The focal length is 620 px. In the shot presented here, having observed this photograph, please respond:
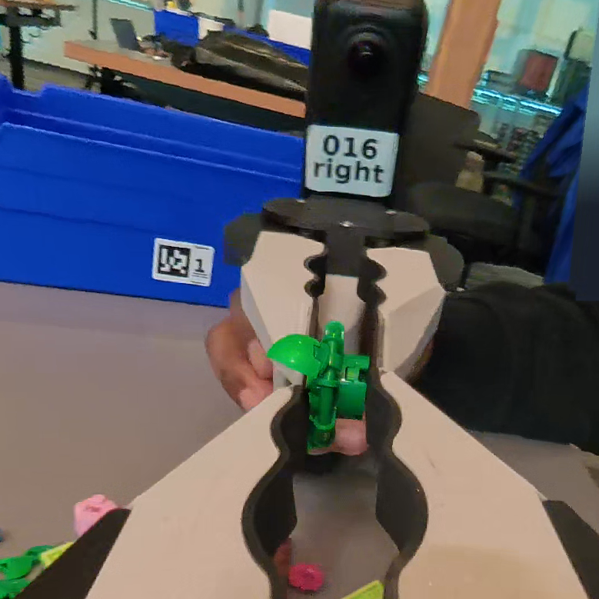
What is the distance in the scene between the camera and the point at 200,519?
0.289ft

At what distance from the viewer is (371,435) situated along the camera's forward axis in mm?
124

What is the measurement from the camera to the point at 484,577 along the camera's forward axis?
2.94 inches

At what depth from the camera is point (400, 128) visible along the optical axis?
0.286 metres

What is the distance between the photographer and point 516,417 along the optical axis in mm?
395

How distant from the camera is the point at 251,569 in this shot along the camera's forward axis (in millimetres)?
78

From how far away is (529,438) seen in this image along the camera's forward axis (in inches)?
15.84
